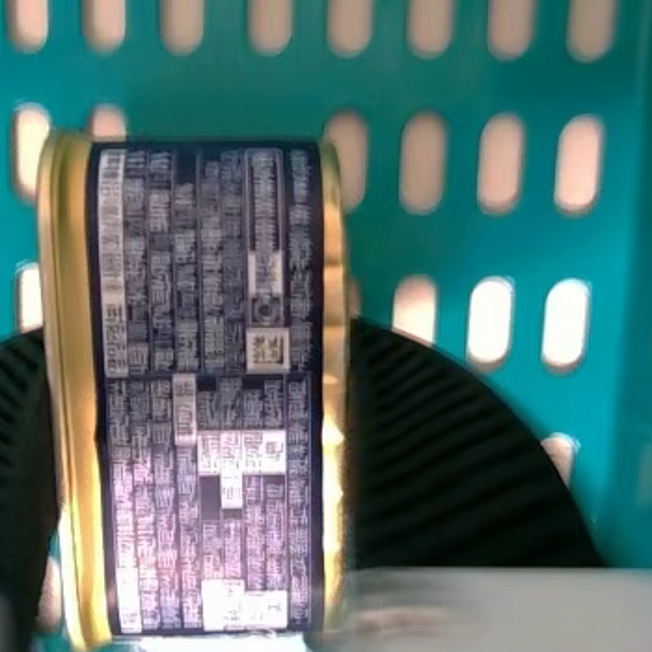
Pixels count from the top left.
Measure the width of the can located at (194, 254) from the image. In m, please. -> 0.049m
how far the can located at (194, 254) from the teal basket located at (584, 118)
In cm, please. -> 10.1cm
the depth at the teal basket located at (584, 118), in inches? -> 6.4in
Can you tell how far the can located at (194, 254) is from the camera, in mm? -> 119mm
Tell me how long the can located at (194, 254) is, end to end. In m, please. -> 0.086m
